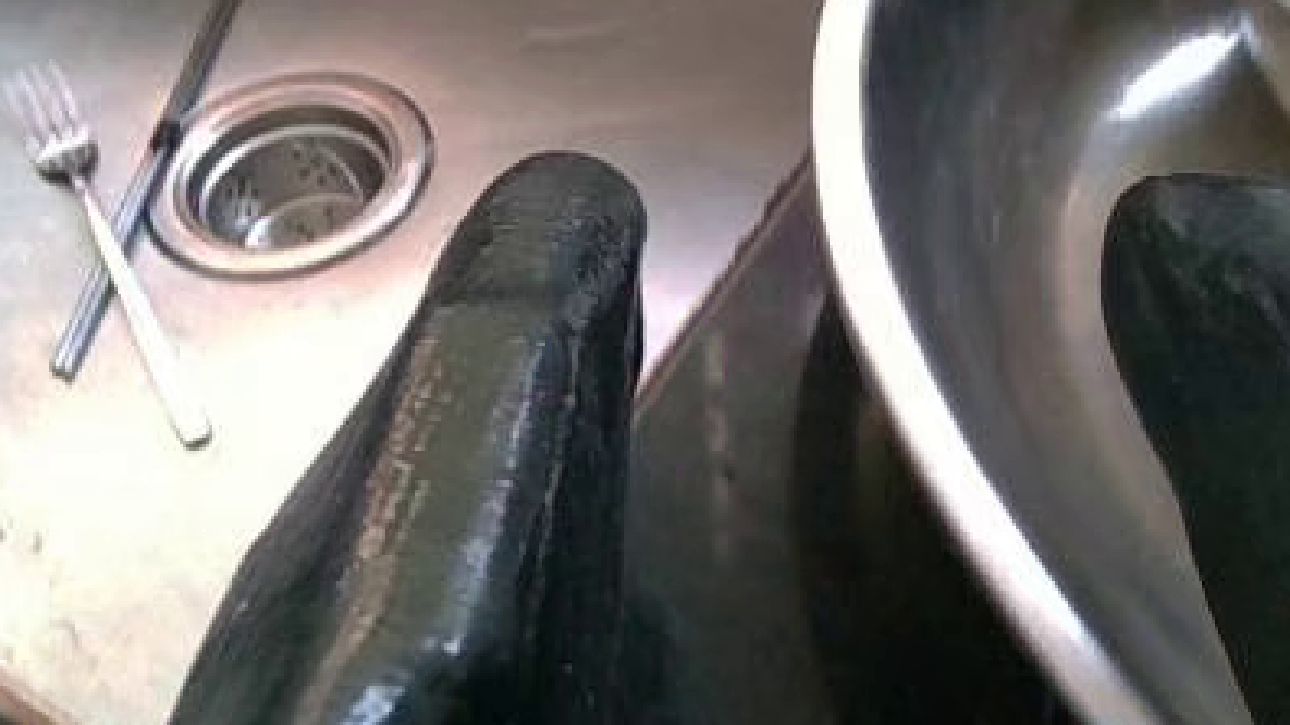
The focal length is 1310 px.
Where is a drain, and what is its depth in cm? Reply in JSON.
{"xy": [295, 168], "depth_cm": 48.6}
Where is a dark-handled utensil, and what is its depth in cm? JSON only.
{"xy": [210, 37], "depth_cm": 52.8}
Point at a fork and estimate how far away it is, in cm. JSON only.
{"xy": [57, 135], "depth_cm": 49.1}
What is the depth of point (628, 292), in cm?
9.2
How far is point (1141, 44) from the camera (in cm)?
16.0
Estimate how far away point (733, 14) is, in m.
0.520
